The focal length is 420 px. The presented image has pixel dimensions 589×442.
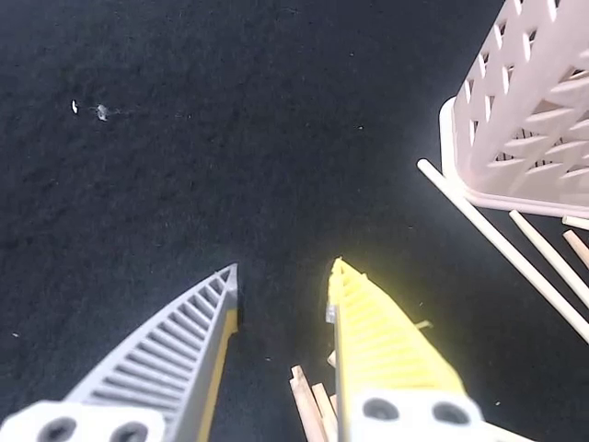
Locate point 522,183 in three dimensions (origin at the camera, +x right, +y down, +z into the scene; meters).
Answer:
(0.108, -0.014, 0.190)

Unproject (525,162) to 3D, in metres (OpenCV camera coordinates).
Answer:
(0.102, -0.022, 0.176)

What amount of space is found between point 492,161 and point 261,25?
16.3cm

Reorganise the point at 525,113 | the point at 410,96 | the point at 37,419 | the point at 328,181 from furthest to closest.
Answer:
the point at 410,96, the point at 328,181, the point at 525,113, the point at 37,419

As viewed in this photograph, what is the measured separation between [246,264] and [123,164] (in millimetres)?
82

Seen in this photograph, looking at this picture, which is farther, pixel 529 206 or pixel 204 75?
pixel 204 75

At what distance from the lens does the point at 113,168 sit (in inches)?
8.19

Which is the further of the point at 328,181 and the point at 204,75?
the point at 204,75

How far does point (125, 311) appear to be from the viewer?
175 mm

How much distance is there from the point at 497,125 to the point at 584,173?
0.044 m

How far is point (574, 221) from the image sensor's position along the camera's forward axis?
0.199 m

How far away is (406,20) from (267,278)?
7.77 inches

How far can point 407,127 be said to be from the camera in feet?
0.750

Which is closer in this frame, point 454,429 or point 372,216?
point 454,429

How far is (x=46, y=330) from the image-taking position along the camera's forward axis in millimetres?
171

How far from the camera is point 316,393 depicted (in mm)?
162

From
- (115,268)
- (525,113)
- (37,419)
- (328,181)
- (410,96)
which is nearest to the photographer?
(37,419)

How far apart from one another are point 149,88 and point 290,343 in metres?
0.158

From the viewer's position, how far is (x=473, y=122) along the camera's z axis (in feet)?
0.652

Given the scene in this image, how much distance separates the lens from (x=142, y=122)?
0.223 meters

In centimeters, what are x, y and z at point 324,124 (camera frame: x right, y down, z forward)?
(2.2, -4.9, 22.7)

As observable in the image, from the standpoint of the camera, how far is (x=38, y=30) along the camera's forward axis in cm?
25.3
